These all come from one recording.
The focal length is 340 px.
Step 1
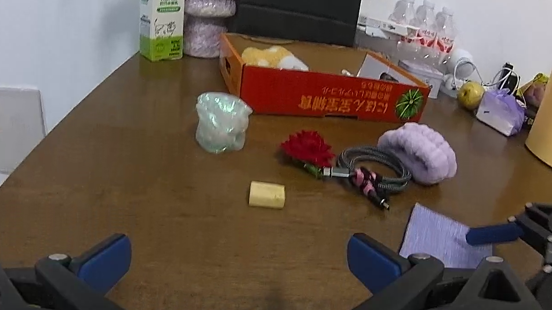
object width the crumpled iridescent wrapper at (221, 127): 2.1 in.
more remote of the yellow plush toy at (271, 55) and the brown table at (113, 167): The yellow plush toy.
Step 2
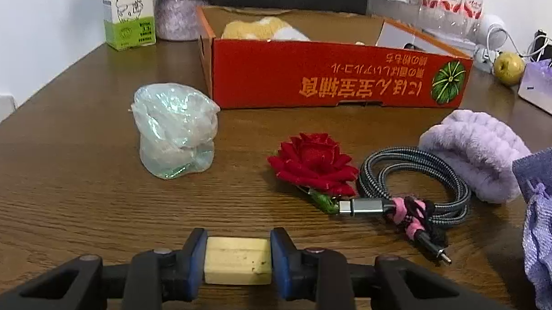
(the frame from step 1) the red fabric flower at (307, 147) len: 2.1 in.
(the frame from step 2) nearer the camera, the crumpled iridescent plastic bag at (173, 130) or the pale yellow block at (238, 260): The pale yellow block.
